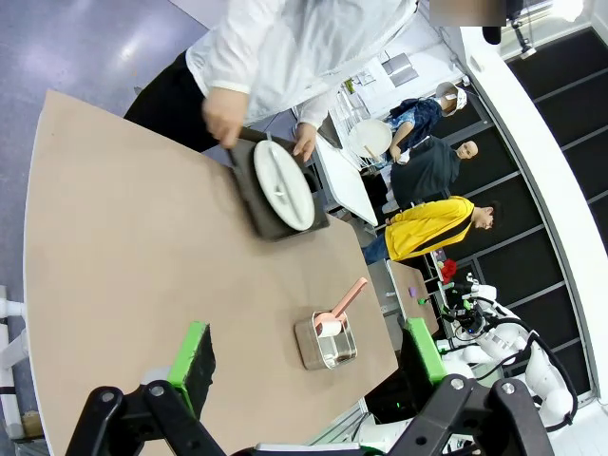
Question: In this picture, how far from the camera is the spot at pixel (216,198)?
Options: 15 centimetres | 31 centimetres | 66 centimetres
Answer: 66 centimetres

Question: Camera distance of the spot at pixel (27,139)?
Options: 52 centimetres | 107 centimetres
Answer: 107 centimetres

Question: How much depth separates the spot at pixel (421,313) from the spot at pixel (591,139)?
Options: 70 centimetres | 34 centimetres | 49 centimetres | 100 centimetres
Answer: 49 centimetres

